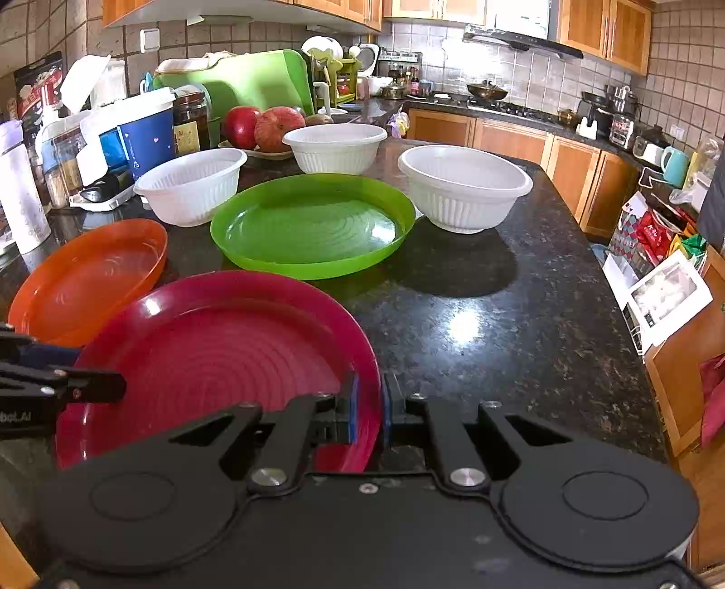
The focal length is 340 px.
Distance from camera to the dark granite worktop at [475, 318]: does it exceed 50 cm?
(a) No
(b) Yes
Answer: (a) No
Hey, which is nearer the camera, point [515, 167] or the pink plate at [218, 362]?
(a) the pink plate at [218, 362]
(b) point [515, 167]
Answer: (a) the pink plate at [218, 362]
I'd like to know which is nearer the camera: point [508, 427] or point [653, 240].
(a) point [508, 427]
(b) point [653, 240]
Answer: (a) point [508, 427]
